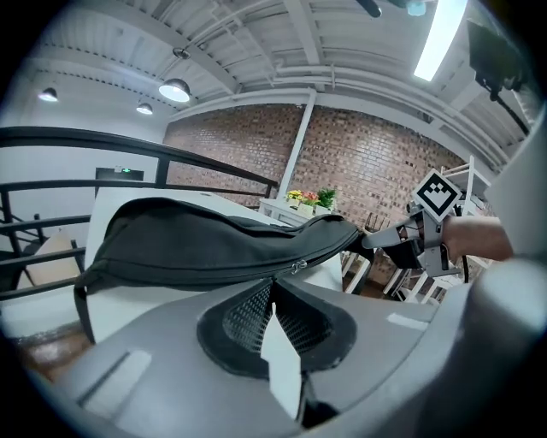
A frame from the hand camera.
From the lens, the spot at pixel 277,138 is about 1.96 m away.
From the lens, the spot at pixel 312,126 is about 1.70 m away.
From the lens, the spot at pixel 389,156 is about 1.31 m away.
From the lens, the spot at pixel 177,165 is about 3.30 m away.
From the lens, the spot at pixel 253,103 is about 2.07 m away.
From the lens, the spot at pixel 241,128 is about 2.23 m away.
In this image, the depth of the spot at pixel 210,175 is roughly 2.65 m.
The distance from the spot at pixel 312,126 to the spot at pixel 277,138 is 0.59 m.
